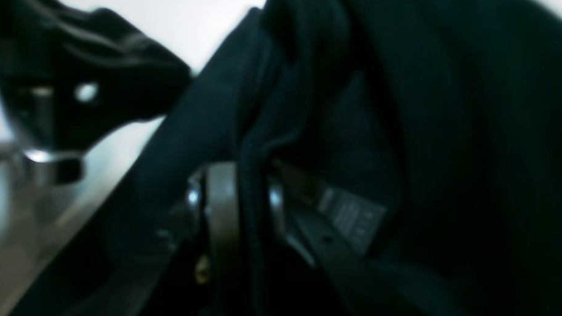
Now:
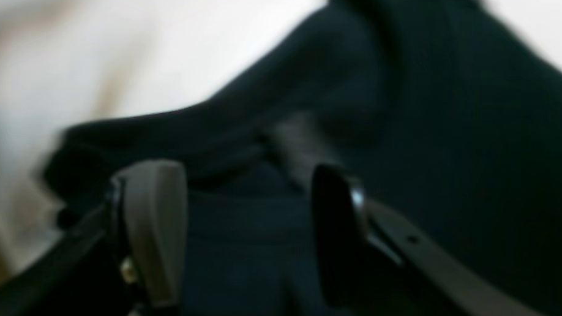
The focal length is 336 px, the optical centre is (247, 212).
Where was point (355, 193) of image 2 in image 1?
moved
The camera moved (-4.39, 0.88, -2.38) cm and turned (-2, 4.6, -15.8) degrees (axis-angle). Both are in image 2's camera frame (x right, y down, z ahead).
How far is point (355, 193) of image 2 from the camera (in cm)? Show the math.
Same point in image 1: it moved, so can't triangulate
Depth by eye ≈ 8.7 cm
